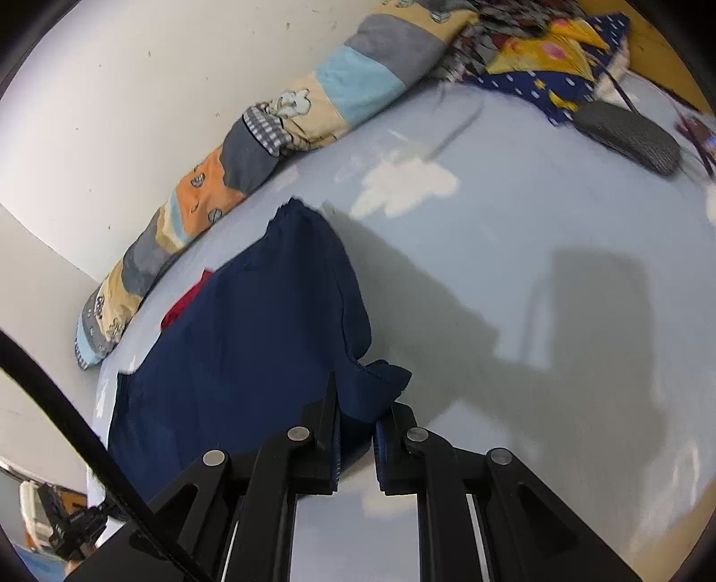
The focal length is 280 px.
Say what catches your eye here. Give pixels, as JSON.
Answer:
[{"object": "grey pouch", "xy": [626, 134]}]

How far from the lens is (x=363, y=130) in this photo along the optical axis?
0.42 m

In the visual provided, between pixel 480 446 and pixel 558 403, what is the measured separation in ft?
0.17

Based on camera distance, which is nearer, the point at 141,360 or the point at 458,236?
the point at 458,236

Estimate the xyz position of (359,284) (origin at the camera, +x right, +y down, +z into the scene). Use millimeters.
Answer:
(5, -19, 234)

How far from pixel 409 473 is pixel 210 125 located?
45.77 inches

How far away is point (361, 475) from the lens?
0.15 metres

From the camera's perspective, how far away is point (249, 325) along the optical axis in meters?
0.24

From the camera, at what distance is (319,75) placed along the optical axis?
1.371 feet

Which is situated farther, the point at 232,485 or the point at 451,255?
the point at 451,255

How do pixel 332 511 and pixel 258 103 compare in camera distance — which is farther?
pixel 258 103

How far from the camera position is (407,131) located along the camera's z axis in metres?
0.34

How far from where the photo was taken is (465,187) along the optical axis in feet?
0.74

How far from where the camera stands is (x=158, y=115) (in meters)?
0.65

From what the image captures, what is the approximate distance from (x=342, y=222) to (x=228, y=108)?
3.005ft

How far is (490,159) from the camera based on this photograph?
0.23m

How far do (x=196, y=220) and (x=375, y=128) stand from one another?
1.422ft

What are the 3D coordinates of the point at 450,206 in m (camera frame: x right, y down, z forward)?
(0.087, -0.090, 0.224)
